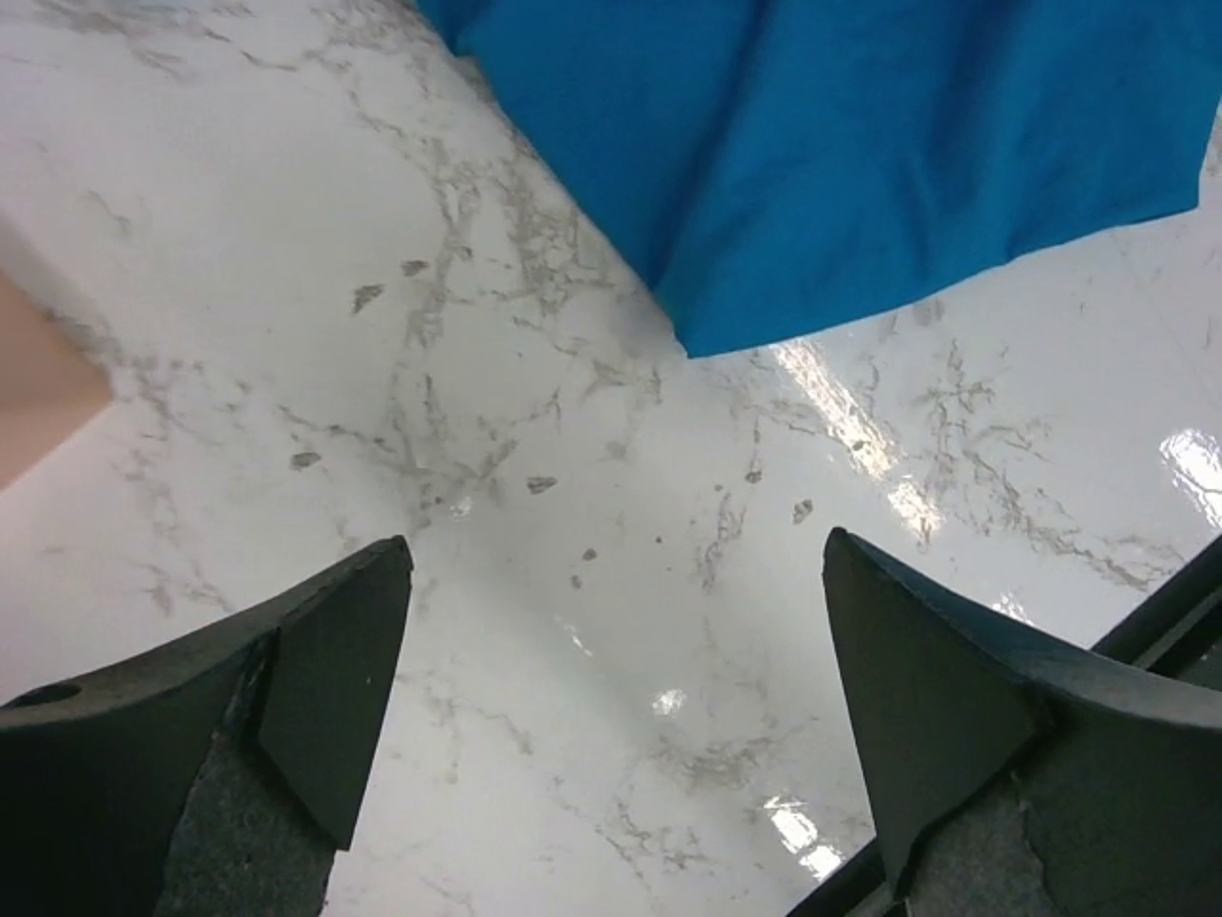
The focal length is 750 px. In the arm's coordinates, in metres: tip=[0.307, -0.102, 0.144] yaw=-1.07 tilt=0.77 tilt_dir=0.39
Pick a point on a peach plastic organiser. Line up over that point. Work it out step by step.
Peach plastic organiser: pixel (52, 390)
Spot straight below the gripper: (579, 469)
Offset right in the image ~ -0.163 m
Offset up in the image ~ 0.031 m
Image right, in the arm's axes = (cos(yaw), sin(yaw)) = (cos(-1.07), sin(-1.07)) = (0.480, -0.877)
Image up, in the arm's axes = (-sin(yaw), cos(yaw)) = (0.877, 0.480)
Move = offset right * image right + offset up * image up = -0.163 * (0.480, -0.877) + 0.031 * (0.877, 0.480) = (-0.051, 0.158) m
Goal = tip + move = (0.307, -0.102) + (-0.051, 0.158) = (0.256, 0.056) m
Length of the move = sqrt((-0.051)**2 + 0.158**2) = 0.166 m
Lined up before moving (within 0.02 m)? 0.166 >= 0.02, so no
